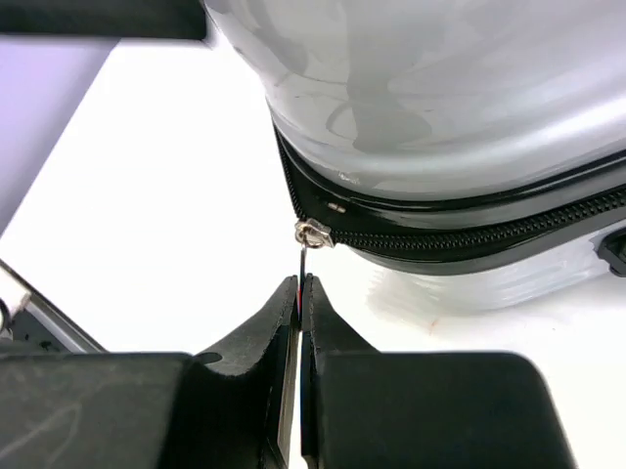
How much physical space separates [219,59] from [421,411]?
46.2 centimetres

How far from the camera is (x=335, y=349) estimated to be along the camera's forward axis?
0.080 m

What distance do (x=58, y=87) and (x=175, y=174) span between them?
31.3 centimetres

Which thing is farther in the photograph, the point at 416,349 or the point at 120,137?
the point at 120,137

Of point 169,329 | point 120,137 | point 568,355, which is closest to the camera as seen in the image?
point 568,355

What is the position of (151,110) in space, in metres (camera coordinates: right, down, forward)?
(-0.200, -0.155, 0.454)

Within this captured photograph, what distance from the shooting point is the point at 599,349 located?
0.179 metres

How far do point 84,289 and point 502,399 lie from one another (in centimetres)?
45.1

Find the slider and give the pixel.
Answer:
(313, 234)

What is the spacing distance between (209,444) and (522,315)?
7.93 inches

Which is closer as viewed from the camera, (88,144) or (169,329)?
(169,329)

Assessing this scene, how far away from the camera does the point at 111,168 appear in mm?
455

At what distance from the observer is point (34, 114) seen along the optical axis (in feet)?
1.734

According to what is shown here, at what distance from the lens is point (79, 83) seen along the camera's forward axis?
1.833 ft

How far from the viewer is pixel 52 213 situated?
1.610 ft

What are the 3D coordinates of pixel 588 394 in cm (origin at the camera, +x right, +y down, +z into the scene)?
(12.4, 7.1, 17.4)

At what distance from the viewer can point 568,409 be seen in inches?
6.94

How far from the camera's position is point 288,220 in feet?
0.975
